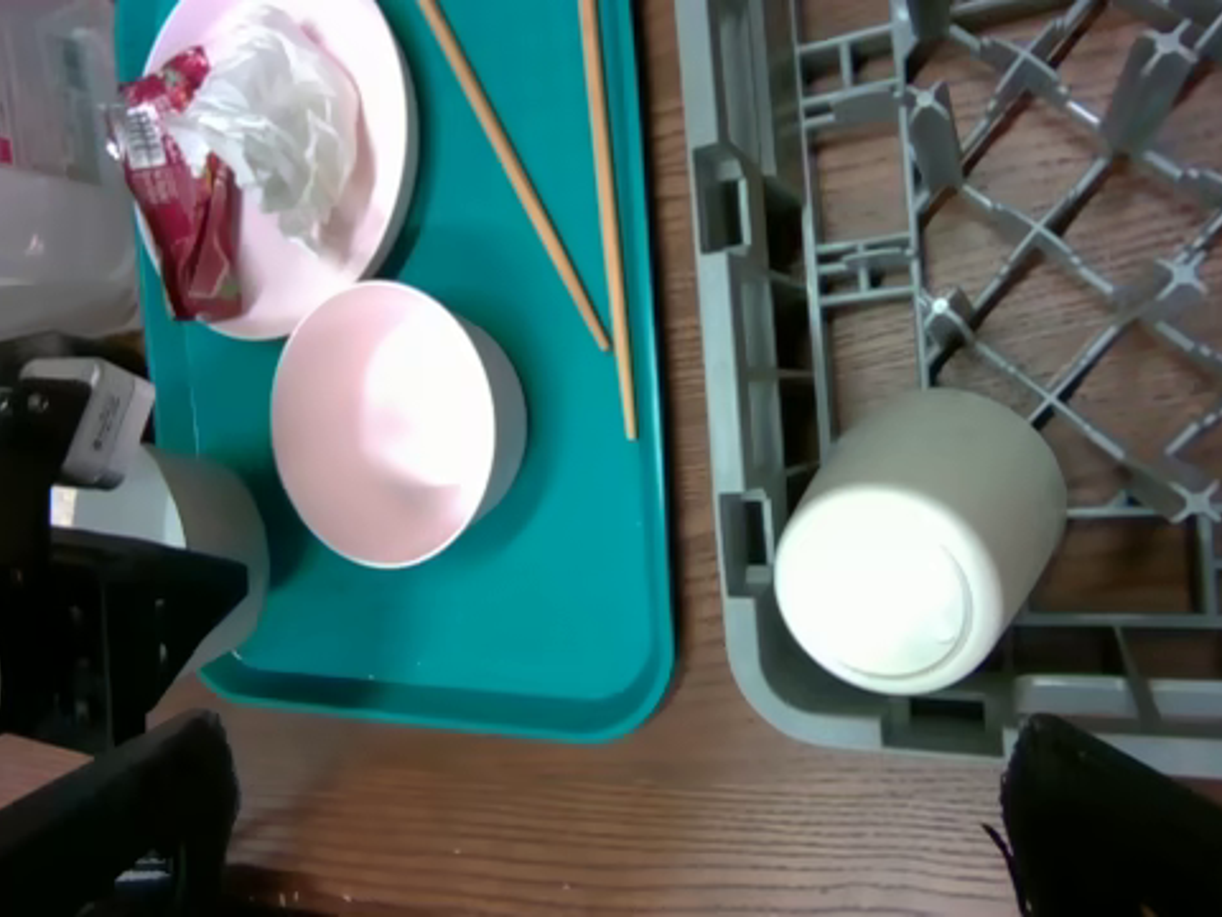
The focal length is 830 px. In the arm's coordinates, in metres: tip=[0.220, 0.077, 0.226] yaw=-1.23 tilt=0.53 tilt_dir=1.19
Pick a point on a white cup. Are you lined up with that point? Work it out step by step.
White cup: pixel (915, 574)
Where the gripper would land: (817, 558)
Error right in the picture ≈ 0.023 m
Error up in the picture ≈ -0.002 m
Picture right, in the arm's axes = (cos(yaw), sin(yaw)) = (cos(-1.23), sin(-1.23)) = (0.334, -0.942)
Picture up, in the arm's axes = (-sin(yaw), cos(yaw)) = (0.942, 0.334)
Move = error right × picture right + error up × picture up = 0.023 × (0.334, -0.942) + (-0.002) × (0.942, 0.334) = (0.006, -0.022) m
New position = tip + move = (0.220, 0.077) + (0.006, -0.022) = (0.226, 0.055) m
Distance to move = √(0.006² + (-0.022)²) = 0.023 m
Lined up (within 0.02 m)? 0.023 ≥ 0.02, so no
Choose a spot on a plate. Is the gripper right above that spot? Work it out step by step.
Plate: pixel (332, 243)
Where the gripper would land: (817, 558)
Error right in the picture ≈ -0.255 m
Error up in the picture ≈ 0.109 m
Picture right, in the arm's axes = (cos(yaw), sin(yaw)) = (cos(-1.23), sin(-1.23)) = (0.334, -0.942)
Picture up, in the arm's axes = (-sin(yaw), cos(yaw)) = (0.942, 0.334)
Move = error right × picture right + error up × picture up = -0.255 × (0.334, -0.942) + 0.109 × (0.942, 0.334) = (0.018, 0.277) m
New position = tip + move = (0.220, 0.077) + (0.018, 0.277) = (0.238, 0.354) m
Distance to move = √(0.018² + 0.277²) = 0.278 m
Lined up (within 0.02 m)? 0.278 ≥ 0.02, so no
